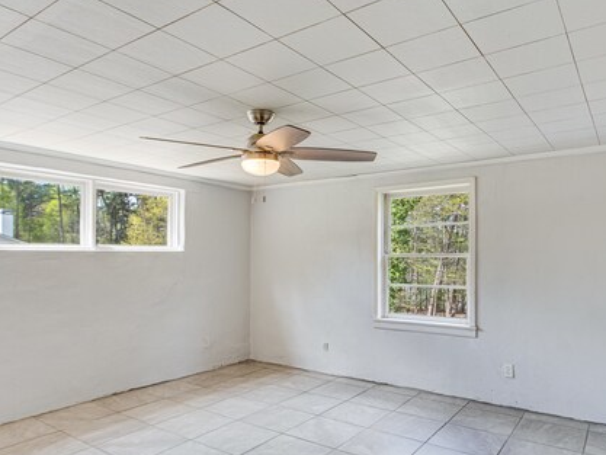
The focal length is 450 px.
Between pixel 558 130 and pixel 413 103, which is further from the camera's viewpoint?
pixel 558 130

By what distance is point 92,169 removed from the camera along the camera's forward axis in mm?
4605

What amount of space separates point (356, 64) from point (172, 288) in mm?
3775

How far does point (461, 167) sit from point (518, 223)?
2.60ft

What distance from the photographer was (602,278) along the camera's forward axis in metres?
3.71

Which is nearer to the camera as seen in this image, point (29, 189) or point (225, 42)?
point (225, 42)

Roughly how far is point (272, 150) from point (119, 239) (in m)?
2.82

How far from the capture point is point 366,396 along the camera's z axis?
4508mm

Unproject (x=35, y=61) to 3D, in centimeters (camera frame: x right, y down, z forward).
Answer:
(-133, -82, 235)

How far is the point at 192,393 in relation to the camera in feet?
15.3

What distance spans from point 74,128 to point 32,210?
49.7 inches

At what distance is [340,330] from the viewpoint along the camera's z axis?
208 inches

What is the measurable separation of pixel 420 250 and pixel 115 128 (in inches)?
126

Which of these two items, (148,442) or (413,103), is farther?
(148,442)

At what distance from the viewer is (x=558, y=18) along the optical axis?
179 centimetres

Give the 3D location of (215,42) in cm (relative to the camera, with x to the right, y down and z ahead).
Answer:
(-39, -83, 209)

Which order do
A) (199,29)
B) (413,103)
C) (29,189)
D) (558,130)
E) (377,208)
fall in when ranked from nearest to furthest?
(199,29)
(413,103)
(558,130)
(29,189)
(377,208)

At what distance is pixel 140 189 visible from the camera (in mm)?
5136

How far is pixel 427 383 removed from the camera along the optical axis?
4586mm

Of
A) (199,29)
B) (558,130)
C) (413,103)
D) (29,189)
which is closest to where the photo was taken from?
(199,29)

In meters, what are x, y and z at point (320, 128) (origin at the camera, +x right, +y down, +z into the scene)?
(0.14, -0.73, 3.36)

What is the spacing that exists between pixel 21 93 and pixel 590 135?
401 cm

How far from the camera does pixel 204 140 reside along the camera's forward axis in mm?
3717
